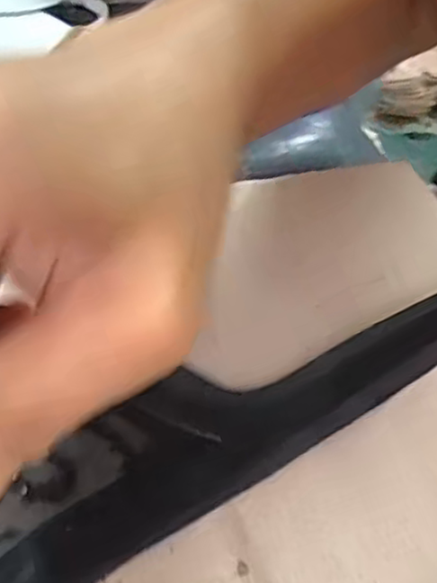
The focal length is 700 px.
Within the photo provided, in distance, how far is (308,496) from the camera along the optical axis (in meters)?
0.199

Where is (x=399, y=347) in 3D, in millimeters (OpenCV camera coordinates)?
(60, 19, 228)

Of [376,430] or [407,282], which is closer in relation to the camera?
[376,430]

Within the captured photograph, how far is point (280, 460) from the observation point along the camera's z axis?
206 mm

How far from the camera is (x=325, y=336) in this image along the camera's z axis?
0.244 metres

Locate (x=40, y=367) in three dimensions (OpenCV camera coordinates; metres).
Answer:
(-0.029, 0.013, 0.116)

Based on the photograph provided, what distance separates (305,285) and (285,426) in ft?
0.249

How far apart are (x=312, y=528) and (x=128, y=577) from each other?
0.052m

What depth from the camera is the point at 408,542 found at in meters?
0.191

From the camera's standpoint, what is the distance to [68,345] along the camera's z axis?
0.385 ft

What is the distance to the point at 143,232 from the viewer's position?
0.119m

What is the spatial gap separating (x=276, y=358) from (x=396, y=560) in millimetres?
75

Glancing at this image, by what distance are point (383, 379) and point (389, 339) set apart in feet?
0.044

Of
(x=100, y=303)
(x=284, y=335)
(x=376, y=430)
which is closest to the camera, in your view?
(x=100, y=303)

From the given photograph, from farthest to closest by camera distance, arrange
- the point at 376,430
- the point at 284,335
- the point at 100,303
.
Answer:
the point at 284,335
the point at 376,430
the point at 100,303

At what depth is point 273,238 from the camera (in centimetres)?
29.7

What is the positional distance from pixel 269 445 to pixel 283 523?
0.023 meters

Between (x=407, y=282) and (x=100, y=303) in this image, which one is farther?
(x=407, y=282)

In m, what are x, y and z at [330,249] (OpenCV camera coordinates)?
(0.047, -0.017, 0.290)

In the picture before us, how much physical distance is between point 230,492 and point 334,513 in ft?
0.099

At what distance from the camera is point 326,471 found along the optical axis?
204mm

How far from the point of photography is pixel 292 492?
0.656 feet
